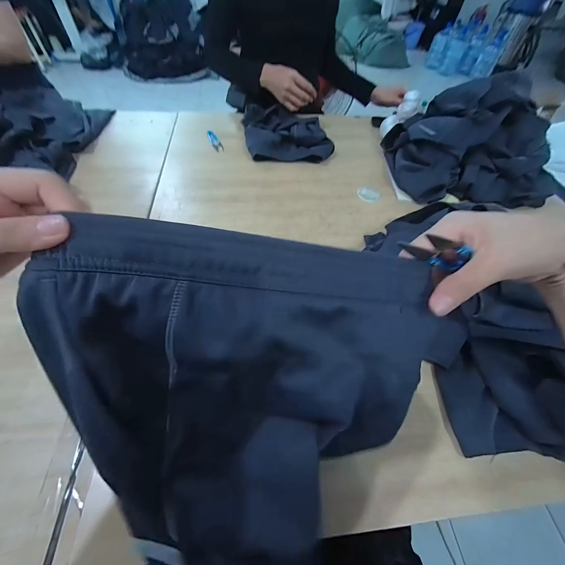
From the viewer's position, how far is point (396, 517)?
34.9 centimetres

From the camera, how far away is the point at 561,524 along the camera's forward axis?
37.01 inches

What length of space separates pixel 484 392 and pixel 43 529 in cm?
64.9

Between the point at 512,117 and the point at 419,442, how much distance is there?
902mm

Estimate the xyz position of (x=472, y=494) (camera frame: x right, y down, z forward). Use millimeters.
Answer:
(279, 311, 379)

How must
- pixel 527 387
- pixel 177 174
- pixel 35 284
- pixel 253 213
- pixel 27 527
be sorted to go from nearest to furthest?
1. pixel 35 284
2. pixel 27 527
3. pixel 527 387
4. pixel 253 213
5. pixel 177 174

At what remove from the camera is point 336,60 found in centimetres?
95.8

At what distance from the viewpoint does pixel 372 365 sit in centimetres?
18.8

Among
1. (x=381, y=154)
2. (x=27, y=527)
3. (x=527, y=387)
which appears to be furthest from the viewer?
(x=381, y=154)

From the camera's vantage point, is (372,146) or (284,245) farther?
(372,146)

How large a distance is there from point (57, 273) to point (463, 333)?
55.1 centimetres

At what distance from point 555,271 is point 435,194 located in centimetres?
63.0

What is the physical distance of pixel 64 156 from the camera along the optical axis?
2.368ft

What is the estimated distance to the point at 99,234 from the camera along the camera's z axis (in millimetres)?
152

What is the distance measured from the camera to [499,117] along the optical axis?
2.348ft

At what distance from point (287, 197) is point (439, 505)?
68.3cm

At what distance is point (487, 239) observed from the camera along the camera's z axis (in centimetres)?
17.9

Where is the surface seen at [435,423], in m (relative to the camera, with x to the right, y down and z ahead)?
(0.248, 0.228, 0.418)

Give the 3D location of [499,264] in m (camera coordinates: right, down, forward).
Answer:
(0.145, -0.012, 0.173)

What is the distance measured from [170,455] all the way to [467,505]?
437 mm

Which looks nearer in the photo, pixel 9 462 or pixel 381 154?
pixel 9 462

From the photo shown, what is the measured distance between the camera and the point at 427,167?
0.762m
